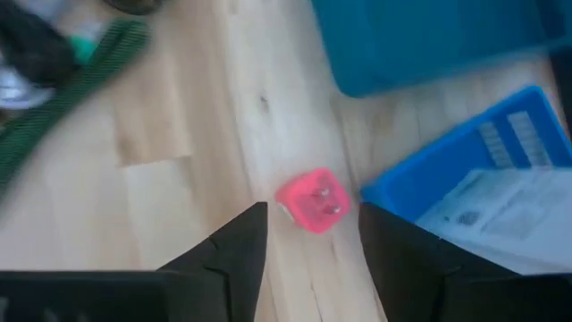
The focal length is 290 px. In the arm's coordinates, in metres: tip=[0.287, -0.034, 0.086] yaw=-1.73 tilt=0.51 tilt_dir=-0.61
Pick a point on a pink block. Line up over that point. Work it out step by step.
Pink block: at (312, 200)
Going straight down, the gripper lands at: (268, 202)
Gap right in the image ≈ 0.020 m
Gap up in the image ≈ 0.002 m
Image right, in the arm's axes = (cos(yaw), sin(yaw)) = (cos(-1.73), sin(-1.73)) = (-0.159, -0.987)
Image up, in the arm's axes = (-sin(yaw), cos(yaw)) = (0.987, -0.159)
Move = gap right · image right + gap up · image up = 0.020 · (-0.159, -0.987) + 0.002 · (0.987, -0.159) = (-0.001, -0.020) m
New position = tip + move = (0.287, -0.034) + (-0.001, -0.020) = (0.286, -0.054) m
Length of the move = √((-0.001)² + (-0.020)²) = 0.02002 m
Already lined up (within 0.02 m)? 0.02002 ≥ 0.02, so no
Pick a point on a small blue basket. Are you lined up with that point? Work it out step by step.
Small blue basket: at (447, 170)
Going straight down, the gripper lands at: (268, 202)
Gap right in the image ≈ 0.152 m
Gap up in the image ≈ 0.025 m
Image right, in the arm's axes = (cos(yaw), sin(yaw)) = (cos(-1.73), sin(-1.73)) = (-0.159, -0.987)
Image up, in the arm's axes = (-sin(yaw), cos(yaw)) = (0.987, -0.159)
Move = gap right · image right + gap up · image up = 0.152 · (-0.159, -0.987) + 0.025 · (0.987, -0.159) = (0.001, -0.154) m
New position = tip + move = (0.287, -0.034) + (0.001, -0.154) = (0.288, -0.188) m
Length of the move = √(0.001² + (-0.154)²) = 0.154 m
Lined up (within 0.02 m)? 0.154 ≥ 0.02, so no
